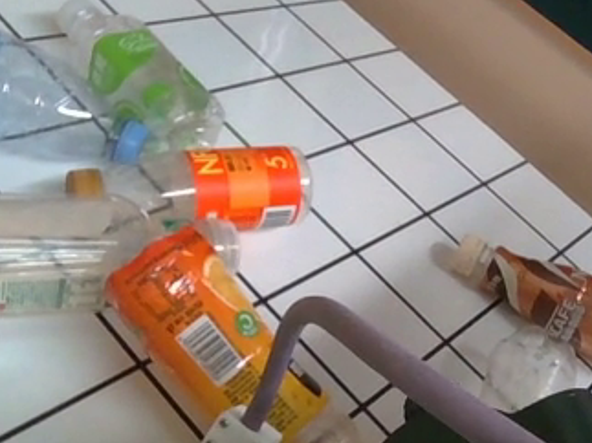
Prompt: Compared with the spot at x=268, y=151, is the spot at x=391, y=110 farther from the camera? Answer yes or no.
Response: yes

Prompt: How far off is the crushed brown bottle at x=559, y=297 from whoever took this picture? Tell me briefly.
Response: From the viewpoint of this photo, the crushed brown bottle at x=559, y=297 is 53.6 centimeters away.

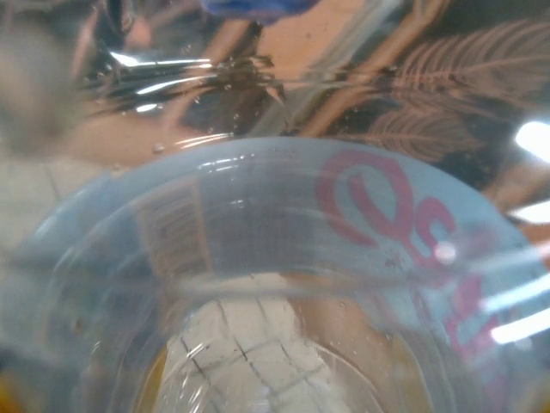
Prompt: Compared with the spot at x=156, y=72, is the spot at x=309, y=74 farther from the camera? Answer yes or no.
Response: yes

Prompt: How far off is the spot at x=65, y=57 from whoever took this picture? Tell me briefly.
Response: From the viewpoint of this photo, the spot at x=65, y=57 is 44.5 centimeters away.

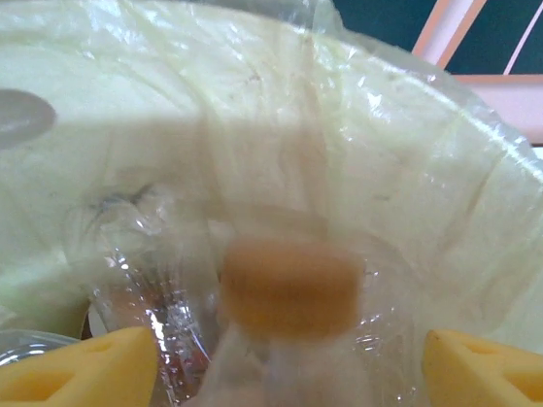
Prompt: Compared with the liner at x=363, y=79, is the spot at x=501, y=390 farther from the camera? Answer yes or no.
Response: no

Prompt: How far off is the bin at x=431, y=166 from whoever took this picture? Tell me briefly.
Response: From the viewpoint of this photo, the bin at x=431, y=166 is 12.3 centimeters away.

